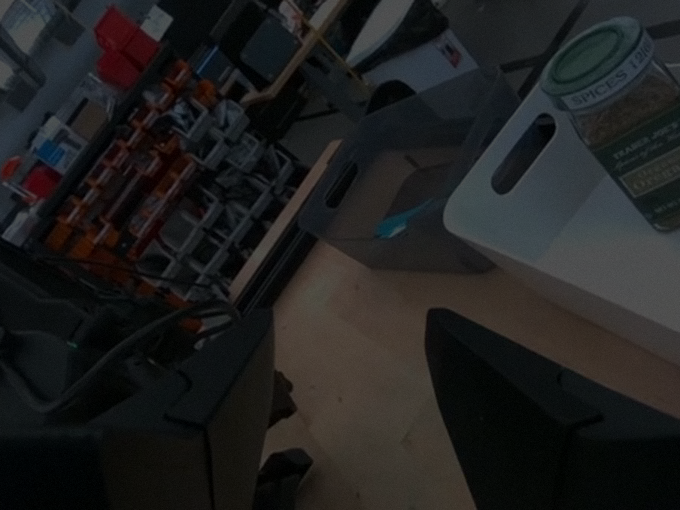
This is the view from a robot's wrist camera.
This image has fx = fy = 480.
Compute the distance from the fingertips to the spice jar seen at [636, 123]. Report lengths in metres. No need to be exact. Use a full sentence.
The spice jar seen at [636, 123] is located 0.19m from the end effector's fingertips.

